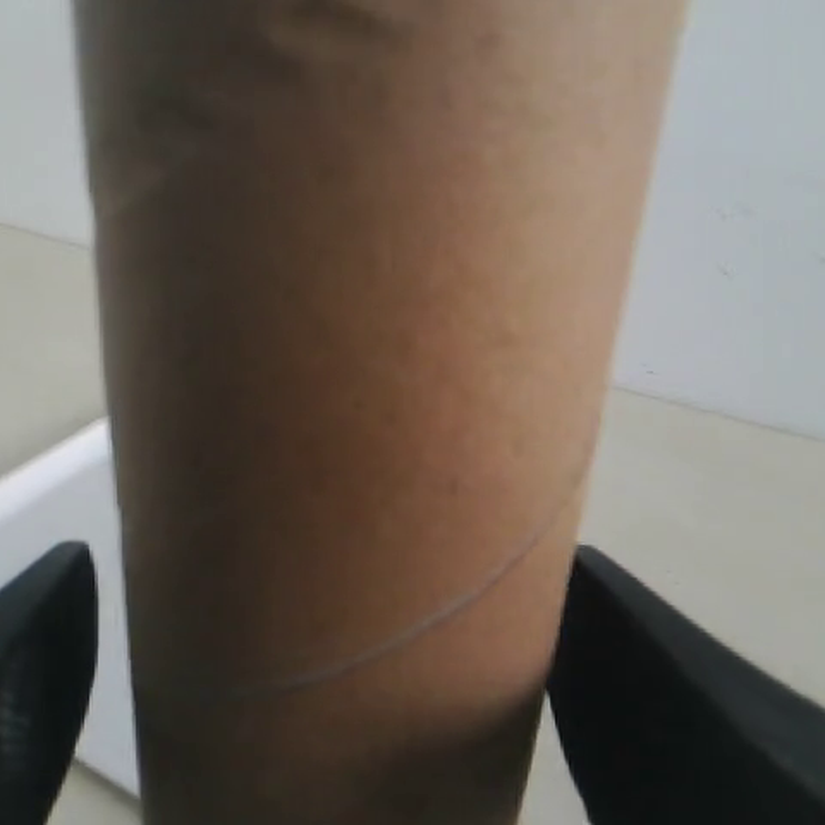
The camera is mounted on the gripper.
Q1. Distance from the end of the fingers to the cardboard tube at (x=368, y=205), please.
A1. Around 3.0 in

